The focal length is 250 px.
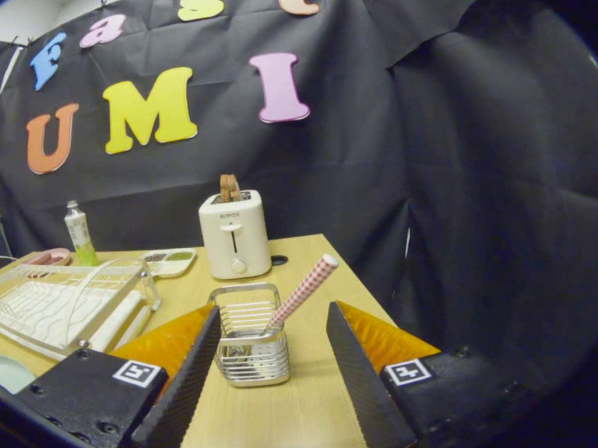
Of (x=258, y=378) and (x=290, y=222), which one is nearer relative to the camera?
(x=258, y=378)

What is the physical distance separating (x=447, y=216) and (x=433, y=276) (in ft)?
0.795

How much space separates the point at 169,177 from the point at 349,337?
780mm

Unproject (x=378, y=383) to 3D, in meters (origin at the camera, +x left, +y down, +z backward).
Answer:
(-0.030, 0.065, -0.067)

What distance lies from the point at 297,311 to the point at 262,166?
55.2 centimetres

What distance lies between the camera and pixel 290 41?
2.171ft

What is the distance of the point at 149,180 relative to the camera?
0.699 meters

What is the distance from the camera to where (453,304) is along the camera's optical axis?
2.026ft

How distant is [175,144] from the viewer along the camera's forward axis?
0.691 meters

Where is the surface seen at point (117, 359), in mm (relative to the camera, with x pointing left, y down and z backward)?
(66, 62, -61)

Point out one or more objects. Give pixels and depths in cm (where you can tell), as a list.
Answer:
- pale green round plate [2, 372]
- shallow white tray [170, 261]: 55.1 cm
- small metal wire basket [249, 340]
- white wire dish rack [55, 302]
- white-and-green tube [79, 233]: 46.0 cm
- light wooden table [269, 422]

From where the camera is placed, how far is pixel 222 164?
73.7cm

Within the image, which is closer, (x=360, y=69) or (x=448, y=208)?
(x=448, y=208)

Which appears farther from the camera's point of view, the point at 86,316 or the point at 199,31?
the point at 199,31

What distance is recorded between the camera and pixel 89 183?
64.5 cm

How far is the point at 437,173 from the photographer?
25.65 inches

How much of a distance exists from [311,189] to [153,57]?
31.88 inches

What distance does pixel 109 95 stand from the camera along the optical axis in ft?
1.907
